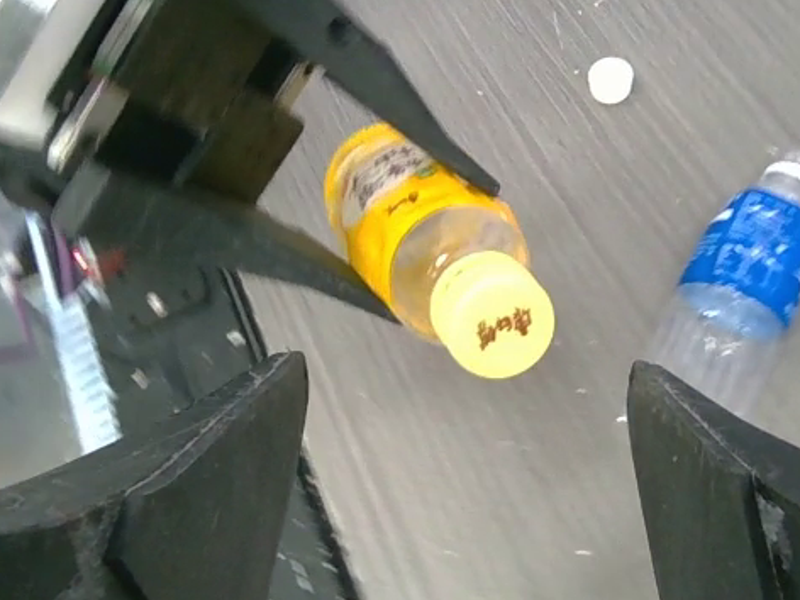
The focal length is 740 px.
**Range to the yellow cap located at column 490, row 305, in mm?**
around 190 millimeters

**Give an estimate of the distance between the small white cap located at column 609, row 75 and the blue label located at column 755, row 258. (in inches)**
around 7.5 inches

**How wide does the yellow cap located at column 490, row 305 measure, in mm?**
around 34 millimeters

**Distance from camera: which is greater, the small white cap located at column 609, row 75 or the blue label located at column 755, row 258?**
the small white cap

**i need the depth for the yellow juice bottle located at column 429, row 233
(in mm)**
around 224 millimeters

